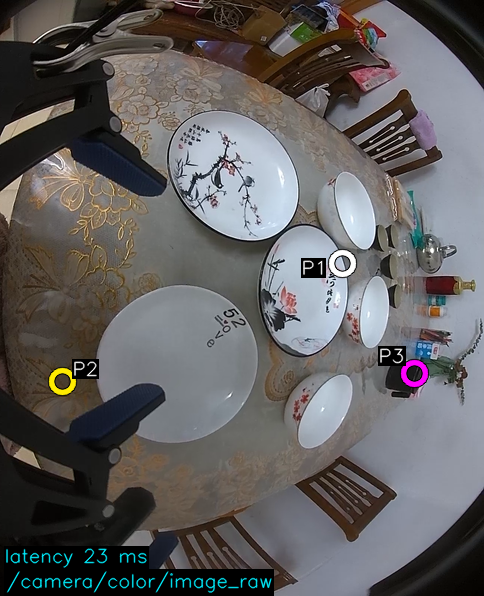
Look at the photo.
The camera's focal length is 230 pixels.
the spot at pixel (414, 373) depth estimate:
447 mm
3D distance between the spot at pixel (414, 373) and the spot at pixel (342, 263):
457 mm
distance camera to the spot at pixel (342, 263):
327 mm
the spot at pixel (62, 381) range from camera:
179 mm
